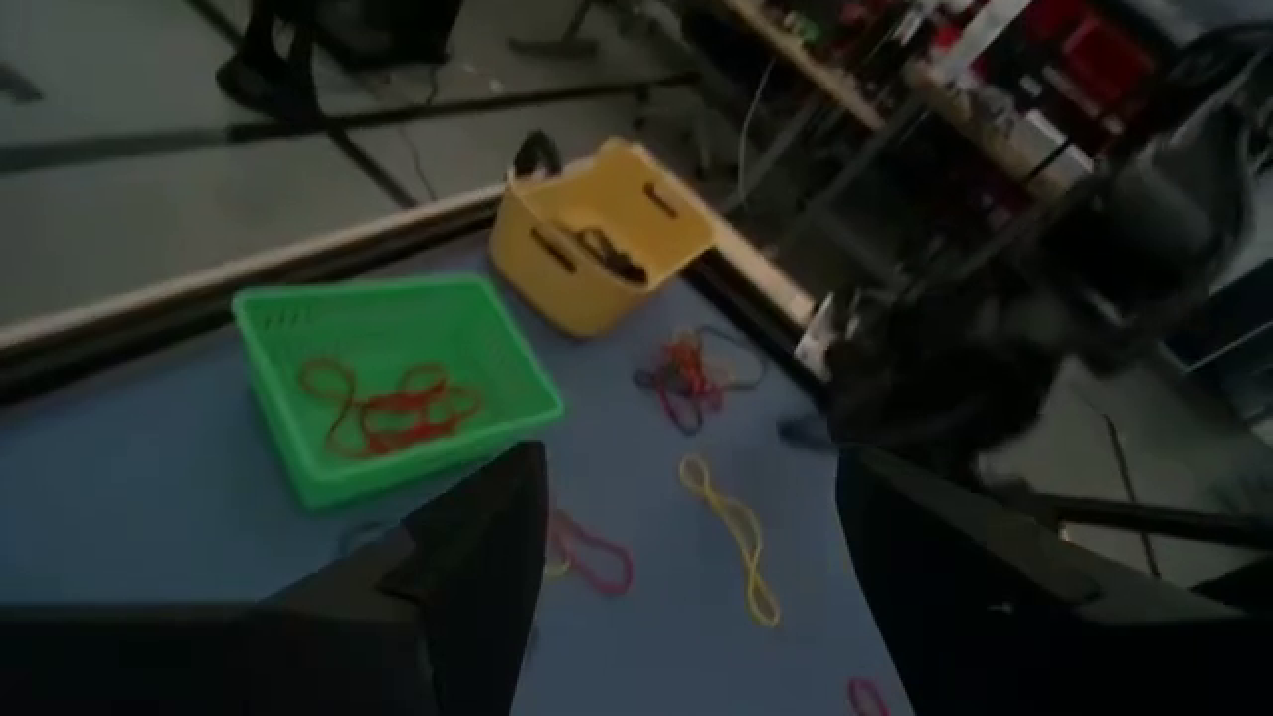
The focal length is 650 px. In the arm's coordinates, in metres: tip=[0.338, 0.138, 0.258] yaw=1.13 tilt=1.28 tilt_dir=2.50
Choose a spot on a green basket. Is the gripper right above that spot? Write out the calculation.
Green basket: at (386, 327)
Spot straight below the gripper: below the picture
Gap right in the picture ≈ -0.058 m
Gap up in the picture ≈ 0.247 m
Picture right, in the arm's axes = (cos(yaw), sin(yaw)) = (cos(1.13), sin(1.13)) = (0.427, 0.904)
Picture up, in the arm's axes = (-sin(yaw), cos(yaw)) = (-0.904, 0.427)
Move = gap right * picture right + gap up * picture up = -0.058 * (0.427, 0.904) + 0.247 * (-0.904, 0.427) = (-0.248, 0.053) m
Target = tip + move = (0.338, 0.138) + (-0.248, 0.053) = (0.090, 0.191) m
Distance to move = sqrt((-0.248)^2 + 0.053^2) = 0.254 m
Lined up (within 0.02 m)? 0.254 >= 0.02, so no
